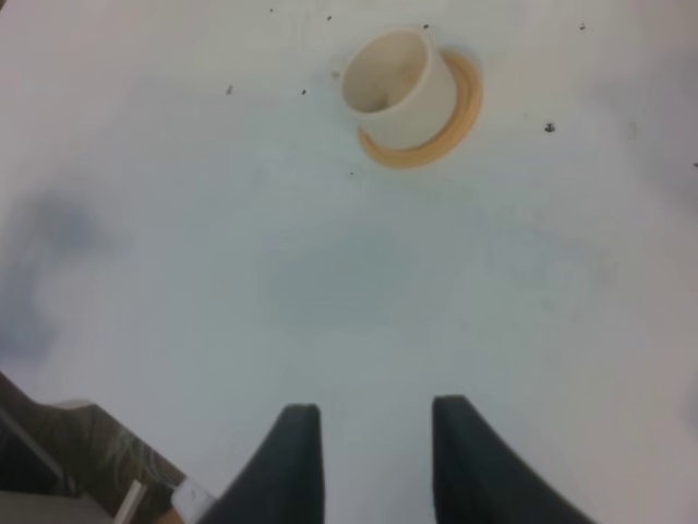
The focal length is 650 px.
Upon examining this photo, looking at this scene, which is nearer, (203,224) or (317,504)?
(317,504)

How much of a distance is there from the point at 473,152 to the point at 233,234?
15.3 cm

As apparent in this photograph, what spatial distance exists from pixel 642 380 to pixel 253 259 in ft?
0.71

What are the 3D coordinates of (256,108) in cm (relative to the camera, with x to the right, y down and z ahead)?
(-5.9, -10.5, 43.8)

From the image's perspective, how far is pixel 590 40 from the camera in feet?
1.11

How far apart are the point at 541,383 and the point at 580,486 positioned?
0.143 feet

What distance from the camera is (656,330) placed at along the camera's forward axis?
27.3cm

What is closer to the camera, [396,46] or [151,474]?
[396,46]

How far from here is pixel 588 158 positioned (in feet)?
1.03

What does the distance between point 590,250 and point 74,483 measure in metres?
1.04

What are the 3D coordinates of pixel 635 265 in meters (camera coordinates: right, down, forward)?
(0.125, 0.000, 0.286)

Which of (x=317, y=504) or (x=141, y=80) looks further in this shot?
(x=141, y=80)

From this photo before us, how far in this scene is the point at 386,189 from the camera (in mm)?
363

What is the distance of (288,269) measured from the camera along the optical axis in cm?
37.3

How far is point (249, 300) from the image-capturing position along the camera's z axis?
377 mm

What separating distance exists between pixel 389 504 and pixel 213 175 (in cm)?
24.1

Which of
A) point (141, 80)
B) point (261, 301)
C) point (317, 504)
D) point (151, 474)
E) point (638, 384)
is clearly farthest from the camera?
point (151, 474)

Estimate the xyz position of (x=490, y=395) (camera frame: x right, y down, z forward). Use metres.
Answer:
(0.064, 0.057, 0.293)

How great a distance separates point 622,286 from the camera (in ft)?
0.94

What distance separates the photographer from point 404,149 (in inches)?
14.33

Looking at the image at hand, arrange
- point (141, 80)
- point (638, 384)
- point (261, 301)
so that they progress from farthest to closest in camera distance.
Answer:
1. point (141, 80)
2. point (261, 301)
3. point (638, 384)

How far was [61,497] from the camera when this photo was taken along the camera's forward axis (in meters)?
1.03

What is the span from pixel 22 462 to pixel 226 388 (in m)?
0.99
